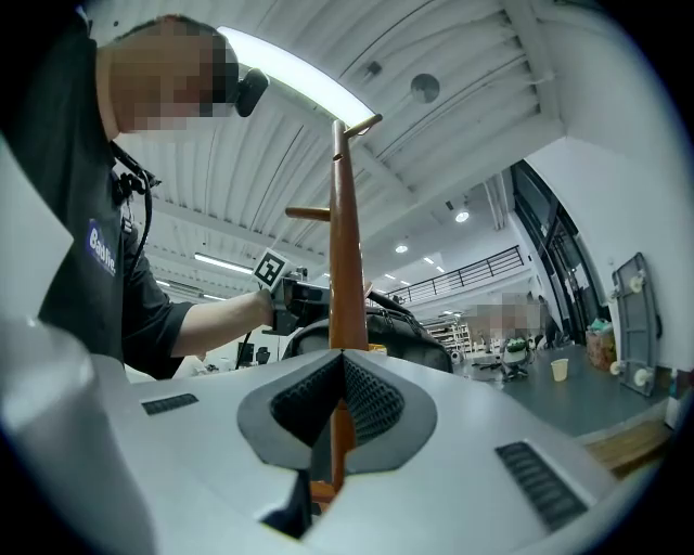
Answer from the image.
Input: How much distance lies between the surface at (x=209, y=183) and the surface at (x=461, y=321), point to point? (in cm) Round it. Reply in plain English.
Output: About 731 centimeters apart.
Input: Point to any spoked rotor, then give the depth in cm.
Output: The camera can't see the spoked rotor from here.
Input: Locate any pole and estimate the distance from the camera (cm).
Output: (x=345, y=250), 15 centimeters
